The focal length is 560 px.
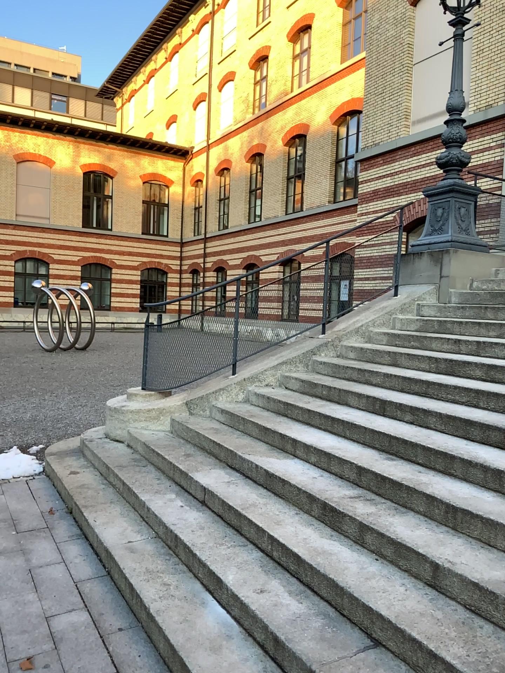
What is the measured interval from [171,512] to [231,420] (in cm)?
133

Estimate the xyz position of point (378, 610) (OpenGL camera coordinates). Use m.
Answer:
(0.52, -1.15, -2.29)

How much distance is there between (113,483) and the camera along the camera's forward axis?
4430mm

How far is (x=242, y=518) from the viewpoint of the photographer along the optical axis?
3305 mm

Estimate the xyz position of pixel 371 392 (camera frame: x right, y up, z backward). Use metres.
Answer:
(0.93, -0.49, -4.34)

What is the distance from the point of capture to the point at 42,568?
3422 mm

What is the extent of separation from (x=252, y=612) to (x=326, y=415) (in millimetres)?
2008

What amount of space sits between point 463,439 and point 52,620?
8.20 ft

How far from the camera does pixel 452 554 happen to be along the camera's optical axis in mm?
2453

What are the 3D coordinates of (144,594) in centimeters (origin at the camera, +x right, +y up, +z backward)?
(-54, -135, -285)

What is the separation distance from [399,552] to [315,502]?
0.71 meters

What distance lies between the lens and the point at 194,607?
275 cm

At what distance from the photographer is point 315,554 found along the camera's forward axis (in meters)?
2.72

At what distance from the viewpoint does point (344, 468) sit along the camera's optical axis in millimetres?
3559

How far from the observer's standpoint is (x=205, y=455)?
445 centimetres

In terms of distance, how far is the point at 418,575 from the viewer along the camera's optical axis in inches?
98.1

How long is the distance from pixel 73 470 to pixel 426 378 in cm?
313
